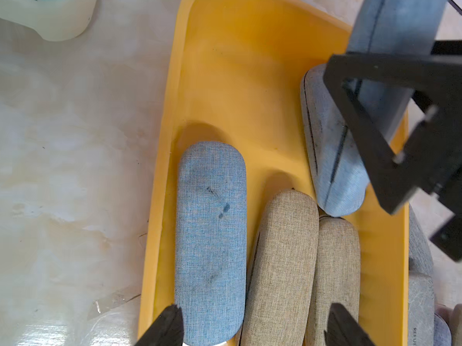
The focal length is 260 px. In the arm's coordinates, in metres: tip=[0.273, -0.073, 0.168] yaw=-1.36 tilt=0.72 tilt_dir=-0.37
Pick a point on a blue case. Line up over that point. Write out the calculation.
Blue case: at (210, 242)
Going straight down, the gripper lands at: (183, 263)
Gap right in the picture ~ 0.021 m
Gap up in the picture ~ 0.015 m
Picture right, in the arm's axes = (cos(yaw), sin(yaw)) = (cos(-1.36), sin(-1.36)) = (0.209, -0.978)
Picture up, in the arm's axes = (-sin(yaw), cos(yaw)) = (0.978, 0.209)
Move = gap right * picture right + gap up * picture up = 0.021 * (0.209, -0.978) + 0.015 * (0.978, 0.209) = (0.019, -0.017) m
Goal = tip + move = (0.273, -0.073) + (0.019, -0.017) = (0.292, -0.090) m
Length of the move = sqrt(0.019**2 + (-0.017)**2) = 0.025 m
Lined up before the move (within 0.02 m)? 0.025 >= 0.02, so no
